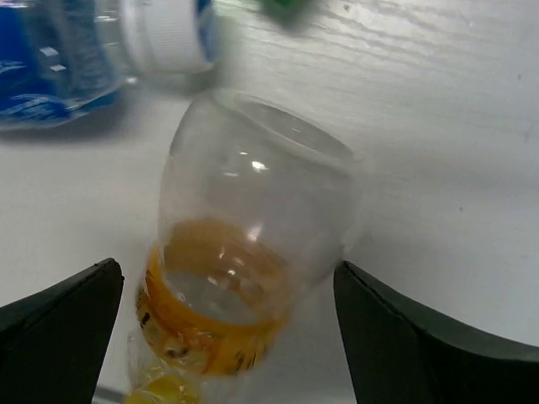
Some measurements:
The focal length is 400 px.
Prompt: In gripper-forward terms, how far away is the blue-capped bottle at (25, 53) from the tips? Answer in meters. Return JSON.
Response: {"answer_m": 0.022}

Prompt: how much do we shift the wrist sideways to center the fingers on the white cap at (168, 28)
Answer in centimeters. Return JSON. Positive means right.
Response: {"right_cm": -1.5}

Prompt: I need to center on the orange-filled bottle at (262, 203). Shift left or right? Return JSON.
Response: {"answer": "right"}

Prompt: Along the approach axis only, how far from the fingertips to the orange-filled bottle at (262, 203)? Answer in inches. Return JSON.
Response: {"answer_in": 0.7}

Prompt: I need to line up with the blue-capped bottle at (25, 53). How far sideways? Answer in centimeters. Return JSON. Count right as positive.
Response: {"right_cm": -5.4}

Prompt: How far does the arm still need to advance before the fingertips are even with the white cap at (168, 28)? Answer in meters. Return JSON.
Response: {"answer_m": 0.032}

